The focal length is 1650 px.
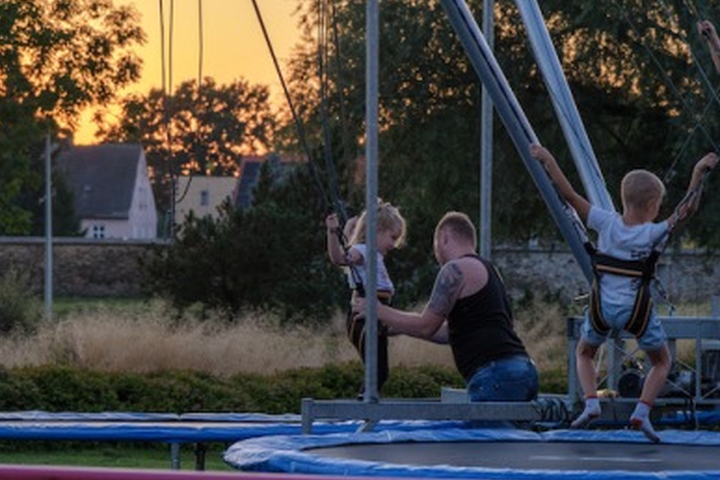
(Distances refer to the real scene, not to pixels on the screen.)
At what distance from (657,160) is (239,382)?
6.81m

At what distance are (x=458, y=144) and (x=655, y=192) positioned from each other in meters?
13.0

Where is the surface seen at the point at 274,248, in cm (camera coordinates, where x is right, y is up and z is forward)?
(-111, -11, 2143)

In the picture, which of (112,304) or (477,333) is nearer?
(477,333)

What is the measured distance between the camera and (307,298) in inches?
839

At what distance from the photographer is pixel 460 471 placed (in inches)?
237

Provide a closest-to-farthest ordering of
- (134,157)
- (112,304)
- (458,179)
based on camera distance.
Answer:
(458,179) < (112,304) < (134,157)

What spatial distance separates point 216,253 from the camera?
21.6 meters

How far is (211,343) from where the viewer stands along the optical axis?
707 inches

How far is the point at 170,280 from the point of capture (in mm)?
21670

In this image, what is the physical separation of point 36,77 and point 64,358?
488 inches

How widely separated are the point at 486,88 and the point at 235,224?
44.6 ft

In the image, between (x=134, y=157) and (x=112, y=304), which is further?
(x=134, y=157)

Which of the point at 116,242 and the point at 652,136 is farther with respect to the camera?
the point at 116,242

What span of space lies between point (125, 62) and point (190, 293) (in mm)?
9347

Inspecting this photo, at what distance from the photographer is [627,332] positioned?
7.58 m

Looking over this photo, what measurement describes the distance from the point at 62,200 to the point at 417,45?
3914cm

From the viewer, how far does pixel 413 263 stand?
21459 millimetres

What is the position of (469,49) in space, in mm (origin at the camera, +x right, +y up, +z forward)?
(541, 943, 8212)

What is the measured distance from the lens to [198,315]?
21.9 m

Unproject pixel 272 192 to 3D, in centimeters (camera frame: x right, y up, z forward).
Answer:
(-119, 65, 2254)

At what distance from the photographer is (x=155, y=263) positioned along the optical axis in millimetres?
21969

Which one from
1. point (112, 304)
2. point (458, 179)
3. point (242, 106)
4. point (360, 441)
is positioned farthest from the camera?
point (242, 106)
